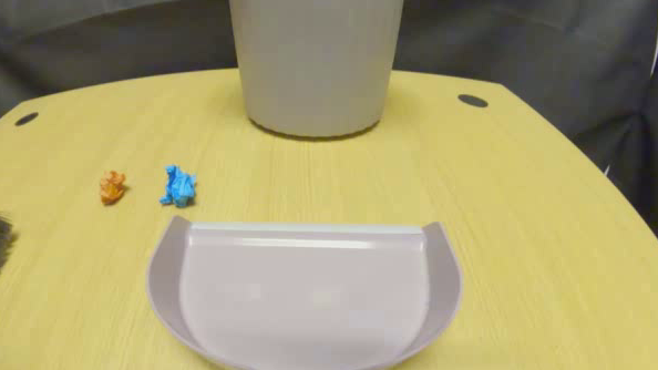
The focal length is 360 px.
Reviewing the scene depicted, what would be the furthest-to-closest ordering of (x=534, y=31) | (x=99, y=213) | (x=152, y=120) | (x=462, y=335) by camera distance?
(x=534, y=31), (x=152, y=120), (x=99, y=213), (x=462, y=335)

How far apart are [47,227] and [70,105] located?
1.445 ft

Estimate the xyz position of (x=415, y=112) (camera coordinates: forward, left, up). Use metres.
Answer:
(0.550, -0.135, 0.132)

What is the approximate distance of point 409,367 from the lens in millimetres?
209

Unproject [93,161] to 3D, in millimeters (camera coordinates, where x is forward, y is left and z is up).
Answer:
(410, 303, 53)

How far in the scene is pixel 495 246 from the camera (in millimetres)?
316

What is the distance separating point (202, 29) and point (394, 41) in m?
0.454

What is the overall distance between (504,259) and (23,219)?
1.667 ft

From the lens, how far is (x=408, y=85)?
64.7 cm

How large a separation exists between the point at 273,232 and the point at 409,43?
24.78 inches

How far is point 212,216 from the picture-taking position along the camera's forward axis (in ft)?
1.081

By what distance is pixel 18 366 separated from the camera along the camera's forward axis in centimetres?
16.8

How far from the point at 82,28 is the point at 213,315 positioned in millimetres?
809

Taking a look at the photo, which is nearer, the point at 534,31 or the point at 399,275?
the point at 399,275

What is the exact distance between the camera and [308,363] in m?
0.204

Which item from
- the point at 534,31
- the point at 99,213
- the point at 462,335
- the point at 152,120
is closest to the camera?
the point at 462,335

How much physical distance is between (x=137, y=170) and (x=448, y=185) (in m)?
0.355

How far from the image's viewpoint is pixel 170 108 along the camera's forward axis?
54.2 centimetres

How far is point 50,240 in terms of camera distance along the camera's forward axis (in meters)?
0.286

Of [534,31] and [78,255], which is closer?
[78,255]

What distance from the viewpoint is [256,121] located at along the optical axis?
18.63 inches

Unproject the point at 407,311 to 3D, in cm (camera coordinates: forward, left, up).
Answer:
(24.4, -5.8, -10.0)

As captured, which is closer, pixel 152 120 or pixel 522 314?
pixel 522 314
